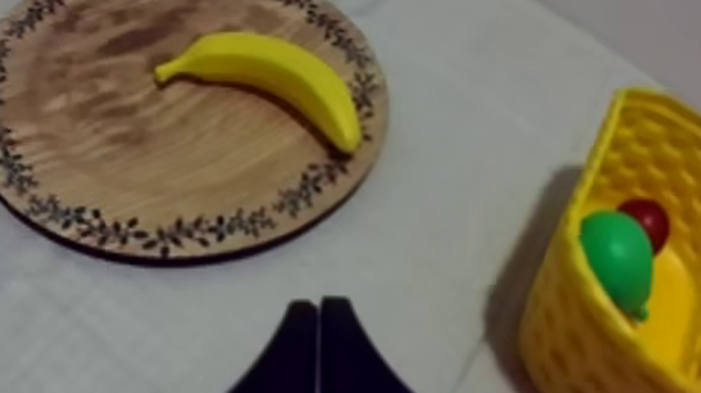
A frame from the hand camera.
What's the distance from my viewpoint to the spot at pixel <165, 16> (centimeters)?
About 43.6 centimeters

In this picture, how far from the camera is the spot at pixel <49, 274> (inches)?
About 11.5 inches

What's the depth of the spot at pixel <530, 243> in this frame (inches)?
About 15.5 inches

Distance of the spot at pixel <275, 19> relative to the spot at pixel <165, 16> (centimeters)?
About 8.8 centimeters

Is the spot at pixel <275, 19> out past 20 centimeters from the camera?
Yes

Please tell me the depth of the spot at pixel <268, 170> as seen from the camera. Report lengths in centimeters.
About 36.3 centimeters

